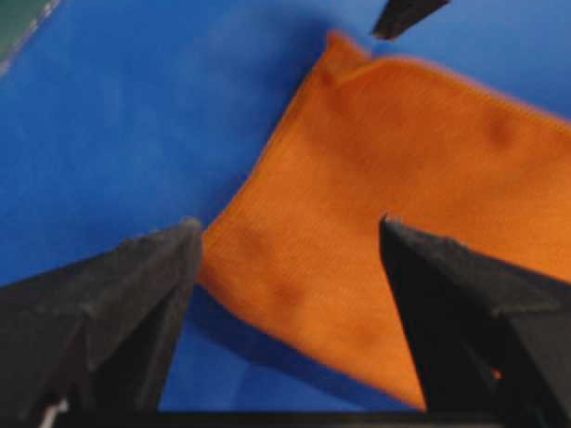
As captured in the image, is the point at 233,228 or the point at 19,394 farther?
the point at 233,228

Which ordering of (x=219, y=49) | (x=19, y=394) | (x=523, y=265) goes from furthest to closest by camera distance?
1. (x=219, y=49)
2. (x=523, y=265)
3. (x=19, y=394)

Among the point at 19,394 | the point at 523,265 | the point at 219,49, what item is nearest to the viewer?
the point at 19,394

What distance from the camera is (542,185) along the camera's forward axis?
253 mm

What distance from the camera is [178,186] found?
0.26m

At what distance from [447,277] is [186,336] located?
0.455 ft

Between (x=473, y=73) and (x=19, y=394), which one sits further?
(x=473, y=73)

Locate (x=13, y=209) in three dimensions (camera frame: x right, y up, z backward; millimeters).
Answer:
(-117, 2, -250)

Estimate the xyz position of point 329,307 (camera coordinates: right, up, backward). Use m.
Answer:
(0.016, -0.035, -0.224)

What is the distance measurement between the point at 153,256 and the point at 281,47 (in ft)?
0.67

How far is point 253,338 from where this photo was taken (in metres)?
0.22

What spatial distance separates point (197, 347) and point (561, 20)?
241mm

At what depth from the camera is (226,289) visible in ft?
0.73

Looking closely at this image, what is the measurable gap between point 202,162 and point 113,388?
15.7 cm

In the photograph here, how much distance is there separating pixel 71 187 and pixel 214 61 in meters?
0.09

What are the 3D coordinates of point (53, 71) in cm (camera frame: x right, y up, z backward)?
(-11.4, 7.0, -28.8)

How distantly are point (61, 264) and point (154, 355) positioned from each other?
12.9 centimetres

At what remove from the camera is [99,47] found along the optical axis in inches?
11.59

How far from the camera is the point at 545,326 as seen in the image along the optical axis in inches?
3.17

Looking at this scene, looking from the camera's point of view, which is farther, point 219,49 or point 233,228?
point 219,49

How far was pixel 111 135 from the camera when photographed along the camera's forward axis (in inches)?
10.57

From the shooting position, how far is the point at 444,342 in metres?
0.12

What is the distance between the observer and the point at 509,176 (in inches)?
10.01
